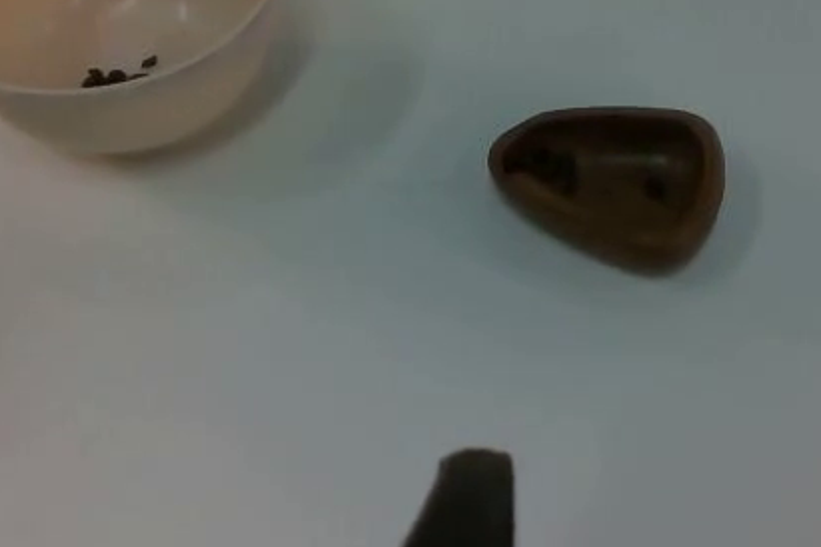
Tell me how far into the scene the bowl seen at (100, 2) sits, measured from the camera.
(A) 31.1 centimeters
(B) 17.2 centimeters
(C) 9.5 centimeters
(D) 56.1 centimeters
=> (D) 56.1 centimeters
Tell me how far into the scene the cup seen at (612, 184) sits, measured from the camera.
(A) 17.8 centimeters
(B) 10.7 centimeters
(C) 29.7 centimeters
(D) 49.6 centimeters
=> (D) 49.6 centimeters
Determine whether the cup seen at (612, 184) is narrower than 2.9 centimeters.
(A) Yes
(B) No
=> (B) No
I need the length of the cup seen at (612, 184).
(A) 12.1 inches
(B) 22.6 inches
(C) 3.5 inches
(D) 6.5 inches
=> (C) 3.5 inches
